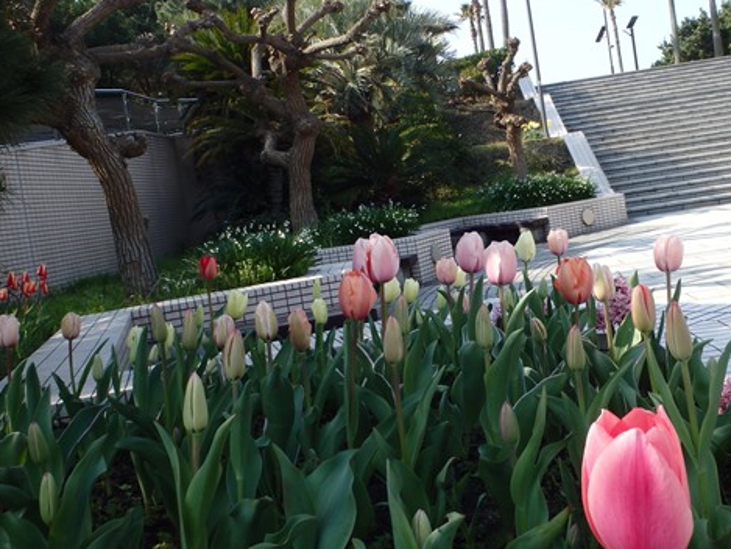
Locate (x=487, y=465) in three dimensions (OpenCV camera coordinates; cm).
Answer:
(26, 41, 186)

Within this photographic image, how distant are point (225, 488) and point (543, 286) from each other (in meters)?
1.64

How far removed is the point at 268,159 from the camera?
1292 cm

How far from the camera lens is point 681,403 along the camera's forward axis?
6.86ft

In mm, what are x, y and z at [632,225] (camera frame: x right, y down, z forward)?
(4147, -763, 13127)

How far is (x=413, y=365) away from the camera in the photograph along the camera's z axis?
7.92 ft

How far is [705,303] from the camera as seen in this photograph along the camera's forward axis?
6136 mm

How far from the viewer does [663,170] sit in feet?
52.6

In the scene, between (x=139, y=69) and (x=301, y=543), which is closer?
(x=301, y=543)

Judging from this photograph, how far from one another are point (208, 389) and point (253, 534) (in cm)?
94

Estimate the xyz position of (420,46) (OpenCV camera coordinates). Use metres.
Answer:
(1.27, -5.33, 19.72)

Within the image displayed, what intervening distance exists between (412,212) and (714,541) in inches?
431

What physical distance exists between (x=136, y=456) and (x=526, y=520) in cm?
108

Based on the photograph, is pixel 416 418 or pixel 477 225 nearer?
pixel 416 418

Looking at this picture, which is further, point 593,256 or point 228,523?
point 593,256

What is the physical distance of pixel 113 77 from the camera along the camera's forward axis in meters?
25.4

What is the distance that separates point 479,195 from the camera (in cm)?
1615

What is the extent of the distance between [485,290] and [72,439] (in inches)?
204

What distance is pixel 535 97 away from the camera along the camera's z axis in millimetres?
22023

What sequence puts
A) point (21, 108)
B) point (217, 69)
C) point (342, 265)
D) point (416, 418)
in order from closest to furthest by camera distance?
point (416, 418) → point (21, 108) → point (342, 265) → point (217, 69)

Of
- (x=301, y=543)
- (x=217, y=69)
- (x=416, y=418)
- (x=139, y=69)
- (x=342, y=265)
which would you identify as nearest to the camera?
(x=301, y=543)

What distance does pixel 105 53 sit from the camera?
27.9ft

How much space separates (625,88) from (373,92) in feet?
26.7
